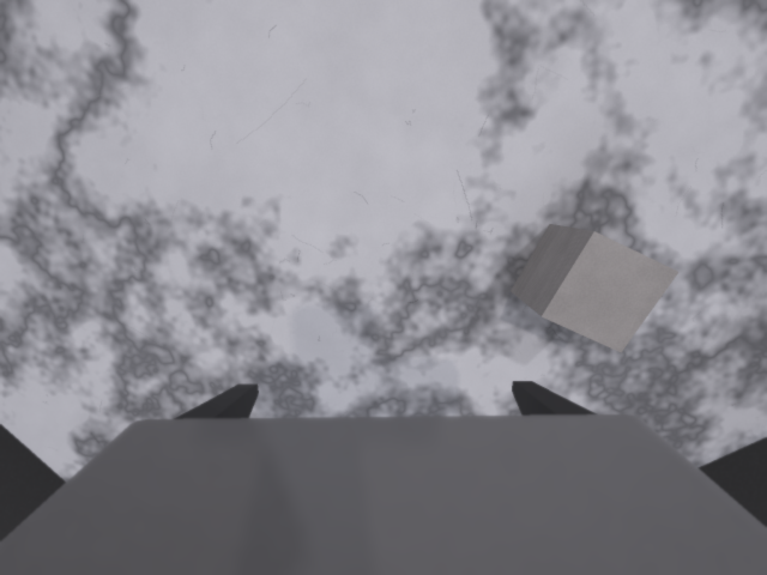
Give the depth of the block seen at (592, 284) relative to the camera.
Approx. 15.1 cm.
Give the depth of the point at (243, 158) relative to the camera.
Approx. 18.4 cm.
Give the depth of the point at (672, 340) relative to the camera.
Approx. 20.3 cm.
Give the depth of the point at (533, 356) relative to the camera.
Approx. 20.9 cm.
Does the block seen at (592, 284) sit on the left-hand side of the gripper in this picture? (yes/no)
No.
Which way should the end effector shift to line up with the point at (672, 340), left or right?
Right.
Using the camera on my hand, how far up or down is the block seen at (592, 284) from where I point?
Up by 2.7 cm.
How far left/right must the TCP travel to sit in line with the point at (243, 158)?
Left by 7.9 cm.
